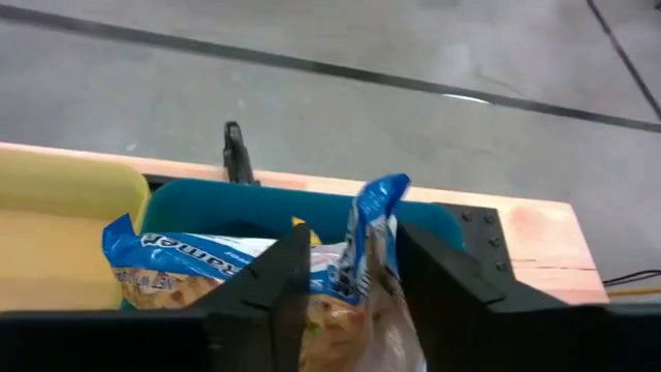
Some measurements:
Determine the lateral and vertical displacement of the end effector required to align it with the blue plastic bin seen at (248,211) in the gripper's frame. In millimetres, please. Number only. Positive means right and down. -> (-60, 33)
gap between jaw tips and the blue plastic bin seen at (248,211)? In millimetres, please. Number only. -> 115
